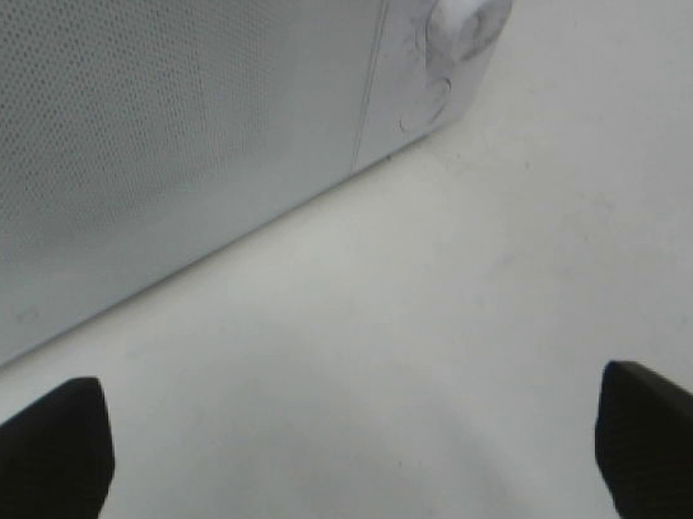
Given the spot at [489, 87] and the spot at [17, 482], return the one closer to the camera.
the spot at [17, 482]
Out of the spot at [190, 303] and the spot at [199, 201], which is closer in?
the spot at [199, 201]
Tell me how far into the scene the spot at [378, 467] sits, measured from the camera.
286 millimeters
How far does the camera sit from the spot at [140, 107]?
210 millimeters
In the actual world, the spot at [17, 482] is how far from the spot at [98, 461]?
26 millimeters
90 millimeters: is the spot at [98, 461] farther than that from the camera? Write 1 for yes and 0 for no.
1
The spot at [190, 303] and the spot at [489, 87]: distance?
249 millimeters
